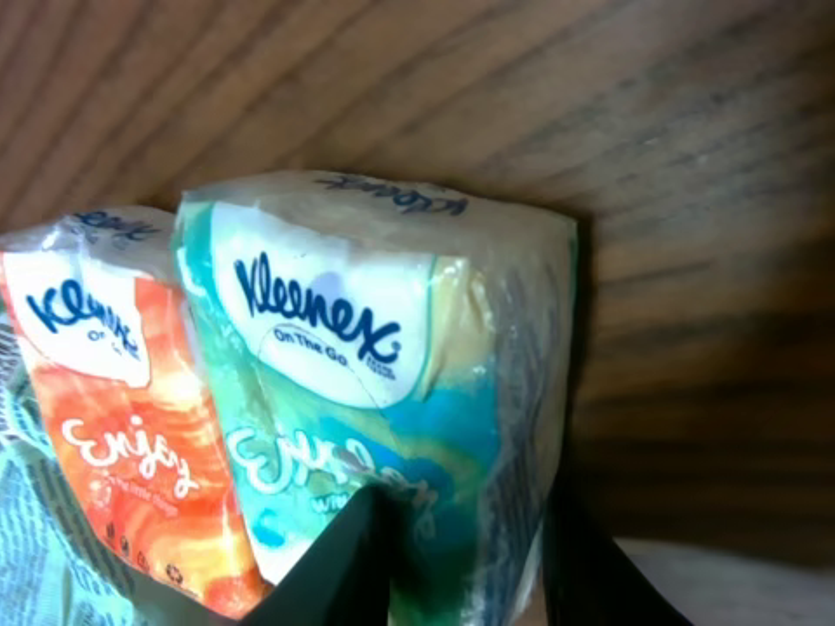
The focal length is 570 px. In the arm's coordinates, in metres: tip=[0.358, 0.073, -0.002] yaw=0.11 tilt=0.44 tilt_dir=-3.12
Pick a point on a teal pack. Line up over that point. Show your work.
Teal pack: at (380, 289)
Going straight down, the gripper lands at: (480, 517)
Offset right in the image ≈ -0.006 m
Offset up in the image ≈ 0.045 m
Image right, in the arm's axes = (cos(yaw), sin(yaw)) = (cos(0.11), sin(0.11)) = (0.994, 0.110)
Image up, in the arm's axes = (-sin(yaw), cos(yaw)) = (-0.110, 0.994)
Move = offset right * image right + offset up * image up = -0.006 * (0.994, 0.110) + 0.045 * (-0.110, 0.994) = (-0.011, 0.044) m
Target = tip + move = (0.358, 0.073) + (-0.011, 0.044) = (0.347, 0.117) m
Distance to move = sqrt((-0.011)^2 + 0.044^2) = 0.045 m
Lined up already (within 0.02 m)? 0.045 >= 0.02, so no
